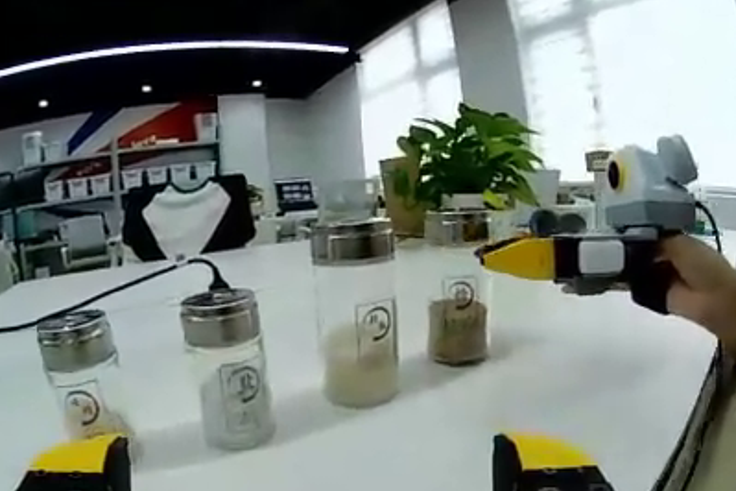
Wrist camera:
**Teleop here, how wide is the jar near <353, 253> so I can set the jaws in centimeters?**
About 5.0 cm

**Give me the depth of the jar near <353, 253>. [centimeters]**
About 23.6 cm

